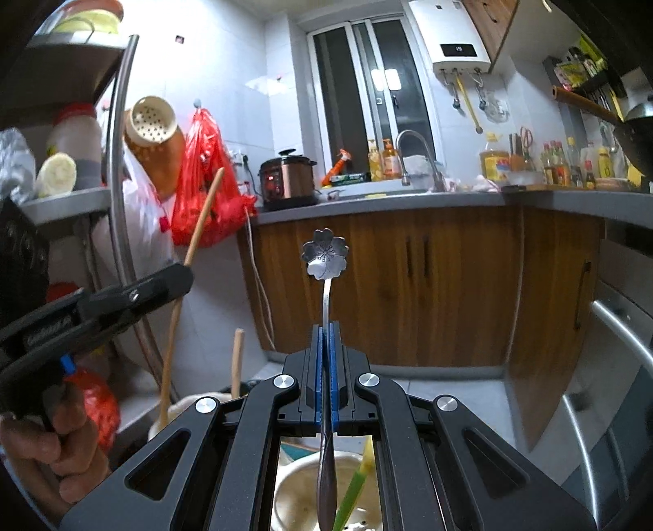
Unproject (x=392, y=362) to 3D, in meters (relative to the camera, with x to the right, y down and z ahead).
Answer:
(0.287, 0.404, 1.030)

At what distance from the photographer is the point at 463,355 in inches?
35.27

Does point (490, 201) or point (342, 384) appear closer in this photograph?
point (342, 384)

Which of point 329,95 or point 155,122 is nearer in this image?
point 155,122

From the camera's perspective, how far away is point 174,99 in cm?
72.7

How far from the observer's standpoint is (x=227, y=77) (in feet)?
3.243

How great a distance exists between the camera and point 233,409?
7.2 cm

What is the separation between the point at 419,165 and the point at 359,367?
143.5 cm

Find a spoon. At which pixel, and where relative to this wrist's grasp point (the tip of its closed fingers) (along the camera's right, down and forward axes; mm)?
(325, 255), offset (-2, -44, 9)

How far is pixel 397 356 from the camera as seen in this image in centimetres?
101.2

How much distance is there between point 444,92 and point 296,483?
1.668 meters

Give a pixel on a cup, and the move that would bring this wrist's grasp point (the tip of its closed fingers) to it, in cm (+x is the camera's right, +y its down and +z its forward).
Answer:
(298,482), offset (-2.0, 10.5, -0.7)

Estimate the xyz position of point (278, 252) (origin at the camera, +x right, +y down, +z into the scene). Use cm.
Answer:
(-21.3, -7.6, 108.8)

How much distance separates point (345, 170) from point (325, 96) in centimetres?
59.7

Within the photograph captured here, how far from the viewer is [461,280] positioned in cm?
82.6

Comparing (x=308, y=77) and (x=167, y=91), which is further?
(x=308, y=77)

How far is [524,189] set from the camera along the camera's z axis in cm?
49.7

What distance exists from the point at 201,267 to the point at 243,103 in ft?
3.120

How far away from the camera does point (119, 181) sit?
0.329 metres
